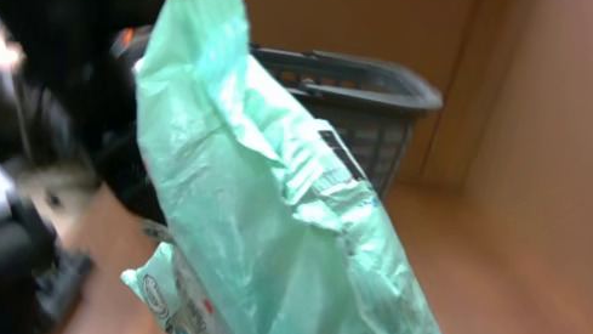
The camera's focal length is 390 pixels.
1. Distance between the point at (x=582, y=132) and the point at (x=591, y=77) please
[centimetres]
8.7 cm
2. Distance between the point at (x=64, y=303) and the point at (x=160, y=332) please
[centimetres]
12.1 cm
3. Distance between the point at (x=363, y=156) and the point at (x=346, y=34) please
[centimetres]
41.2 cm
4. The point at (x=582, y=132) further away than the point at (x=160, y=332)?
yes
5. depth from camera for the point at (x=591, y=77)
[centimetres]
63.9 cm
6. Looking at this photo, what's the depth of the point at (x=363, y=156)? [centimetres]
49.6 cm
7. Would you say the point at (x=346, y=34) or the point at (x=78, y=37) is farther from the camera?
the point at (x=346, y=34)
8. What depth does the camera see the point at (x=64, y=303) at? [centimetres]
45.0 cm
